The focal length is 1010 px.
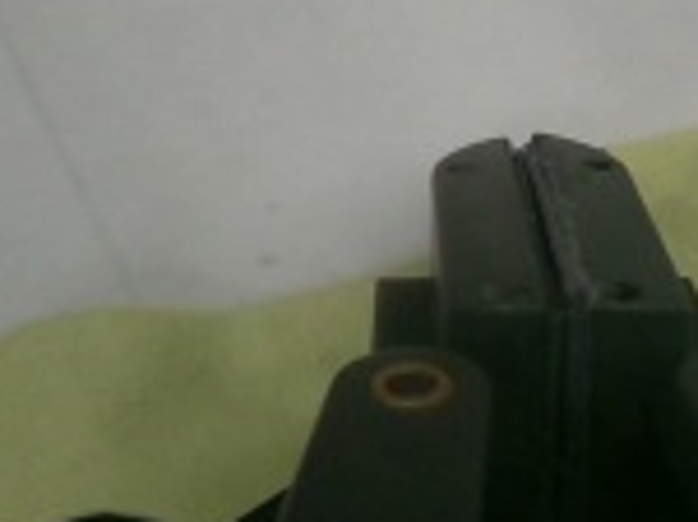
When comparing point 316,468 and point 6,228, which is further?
point 6,228

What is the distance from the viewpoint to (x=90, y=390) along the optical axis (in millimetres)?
100

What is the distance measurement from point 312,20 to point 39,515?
0.071 m

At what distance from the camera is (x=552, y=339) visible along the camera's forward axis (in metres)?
0.075

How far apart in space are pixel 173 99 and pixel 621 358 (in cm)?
7.9

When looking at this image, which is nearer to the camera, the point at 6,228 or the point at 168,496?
the point at 168,496

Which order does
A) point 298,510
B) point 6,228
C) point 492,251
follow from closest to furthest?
1. point 298,510
2. point 492,251
3. point 6,228

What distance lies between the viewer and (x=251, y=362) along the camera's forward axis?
98mm

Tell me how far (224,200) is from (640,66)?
0.181ft

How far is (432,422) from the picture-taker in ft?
0.218

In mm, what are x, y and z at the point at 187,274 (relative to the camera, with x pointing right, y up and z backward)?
(-19, -1, -125)

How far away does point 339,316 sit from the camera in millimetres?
98

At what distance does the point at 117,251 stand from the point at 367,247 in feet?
0.103

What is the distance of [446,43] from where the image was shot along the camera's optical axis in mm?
130

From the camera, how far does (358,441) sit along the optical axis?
6.5 cm

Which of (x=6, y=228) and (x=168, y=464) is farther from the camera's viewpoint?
(x=6, y=228)

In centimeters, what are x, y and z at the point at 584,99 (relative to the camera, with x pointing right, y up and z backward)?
(3.0, 2.0, -12.3)

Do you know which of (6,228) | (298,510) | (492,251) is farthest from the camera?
(6,228)

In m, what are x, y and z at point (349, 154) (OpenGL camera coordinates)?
(0.000, 0.014, -0.127)

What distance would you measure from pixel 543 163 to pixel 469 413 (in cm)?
3.4

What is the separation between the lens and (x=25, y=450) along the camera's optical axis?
9.9 cm

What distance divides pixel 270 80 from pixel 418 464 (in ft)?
0.262

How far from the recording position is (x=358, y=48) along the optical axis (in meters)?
0.132
